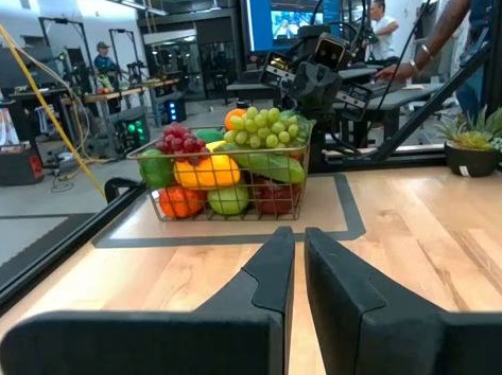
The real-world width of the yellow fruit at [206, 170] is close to 4.9 centimetres.
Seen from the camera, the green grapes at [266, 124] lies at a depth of 51.4 centimetres.
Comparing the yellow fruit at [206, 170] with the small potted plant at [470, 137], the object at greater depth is the small potted plant.
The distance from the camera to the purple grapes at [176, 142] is 52.8 centimetres.
